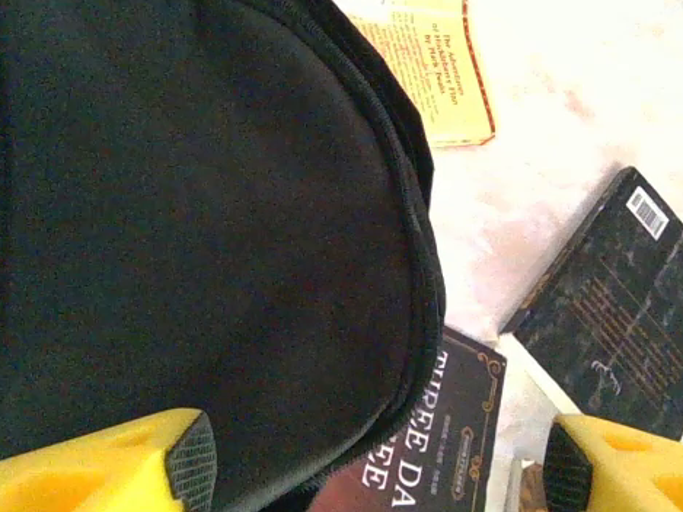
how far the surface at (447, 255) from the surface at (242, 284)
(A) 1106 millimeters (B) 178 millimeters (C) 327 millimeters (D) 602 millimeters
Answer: B
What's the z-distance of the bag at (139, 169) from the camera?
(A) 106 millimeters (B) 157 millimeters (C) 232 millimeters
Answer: C
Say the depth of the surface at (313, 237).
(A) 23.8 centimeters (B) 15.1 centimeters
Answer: A
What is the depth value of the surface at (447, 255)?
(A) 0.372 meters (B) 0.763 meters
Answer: A
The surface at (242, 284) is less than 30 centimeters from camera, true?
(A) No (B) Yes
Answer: B
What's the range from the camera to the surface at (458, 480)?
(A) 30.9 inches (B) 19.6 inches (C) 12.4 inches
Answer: C
